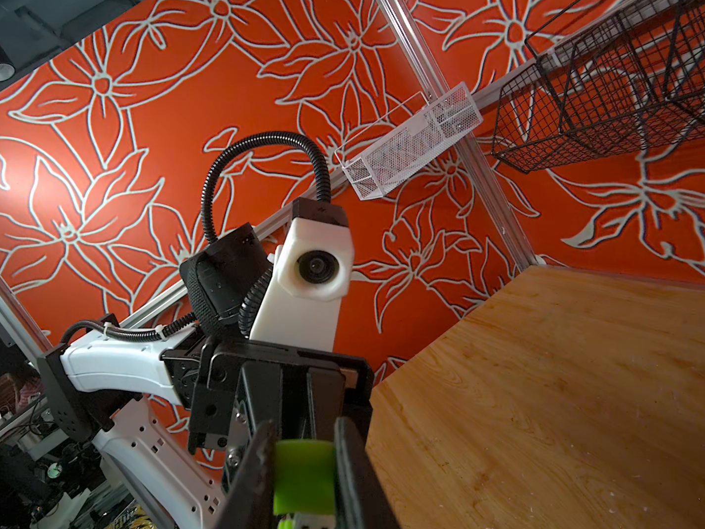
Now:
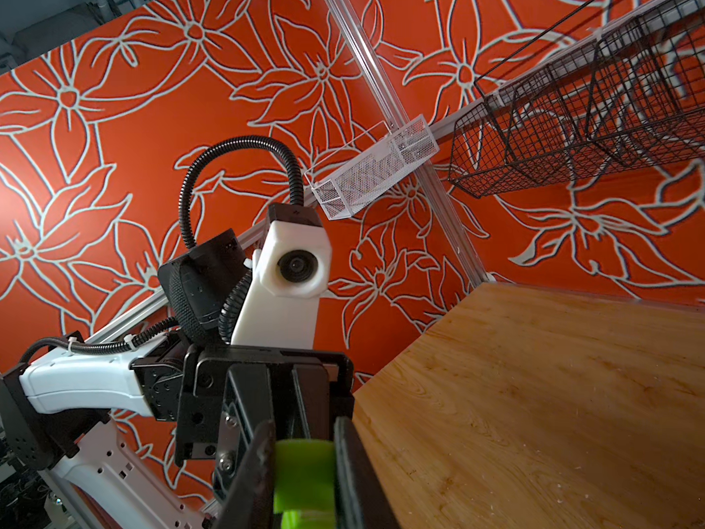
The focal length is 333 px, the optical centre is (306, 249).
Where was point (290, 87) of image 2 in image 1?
[320, 60]
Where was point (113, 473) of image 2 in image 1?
[145, 447]
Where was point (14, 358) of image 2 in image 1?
[60, 336]
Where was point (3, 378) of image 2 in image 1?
[46, 356]
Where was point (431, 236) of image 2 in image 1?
[473, 216]
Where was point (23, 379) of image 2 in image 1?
[63, 358]
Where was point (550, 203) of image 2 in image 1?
[614, 176]
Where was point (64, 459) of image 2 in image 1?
[101, 432]
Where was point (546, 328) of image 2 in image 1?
[604, 318]
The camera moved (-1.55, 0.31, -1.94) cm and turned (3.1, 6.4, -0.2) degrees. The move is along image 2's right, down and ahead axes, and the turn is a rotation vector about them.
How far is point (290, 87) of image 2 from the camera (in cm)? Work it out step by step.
In image 1: (320, 60)
Lens distortion: small, but non-square pixels can throw off triangulation
Depth by eye ≈ 79.3 cm
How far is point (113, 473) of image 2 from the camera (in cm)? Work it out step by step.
In image 1: (145, 447)
Lens distortion: small, but non-square pixels can throw off triangulation
Depth by eye ≈ 41.4 cm
